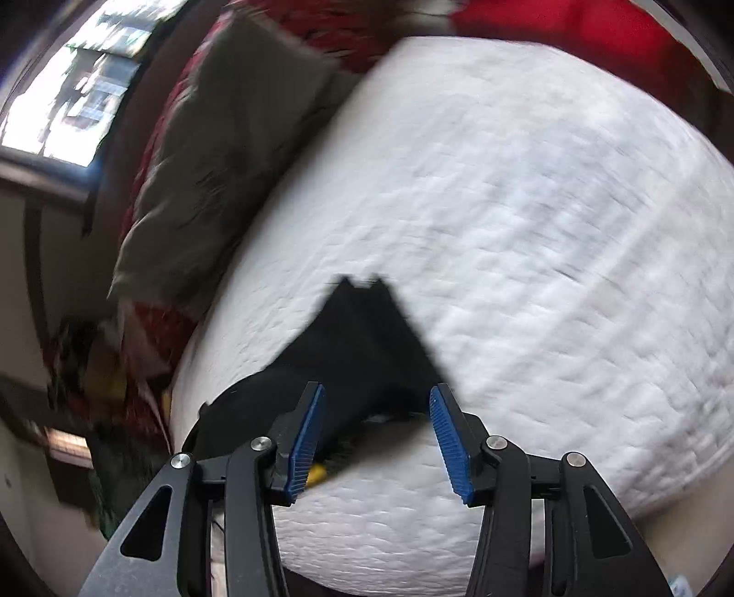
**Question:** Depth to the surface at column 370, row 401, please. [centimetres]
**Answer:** About 18.5 centimetres

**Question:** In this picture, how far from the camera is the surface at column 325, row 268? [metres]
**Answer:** About 0.270 metres

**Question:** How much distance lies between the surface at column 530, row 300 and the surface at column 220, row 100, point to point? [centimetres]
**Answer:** About 47.7 centimetres

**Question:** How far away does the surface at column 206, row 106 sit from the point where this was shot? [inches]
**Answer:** About 11.5 inches

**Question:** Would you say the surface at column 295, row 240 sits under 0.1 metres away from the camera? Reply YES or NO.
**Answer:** NO

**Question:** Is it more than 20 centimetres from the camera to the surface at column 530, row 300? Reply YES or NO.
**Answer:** NO

